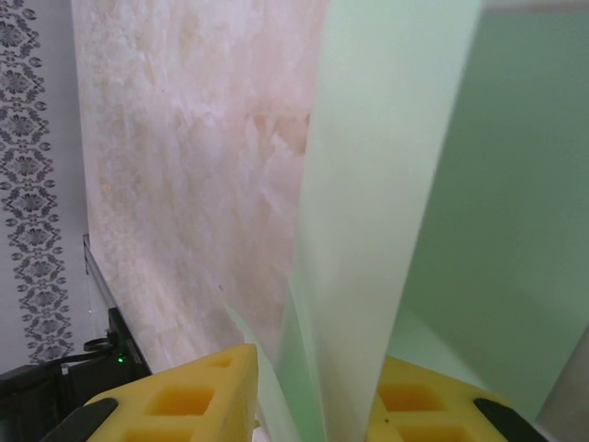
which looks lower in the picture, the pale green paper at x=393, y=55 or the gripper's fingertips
the gripper's fingertips
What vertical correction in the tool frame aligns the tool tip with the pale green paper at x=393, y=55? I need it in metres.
up: 0.071m
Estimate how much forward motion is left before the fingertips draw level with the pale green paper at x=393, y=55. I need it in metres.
approximately 0.043m
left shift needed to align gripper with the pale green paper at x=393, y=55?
no
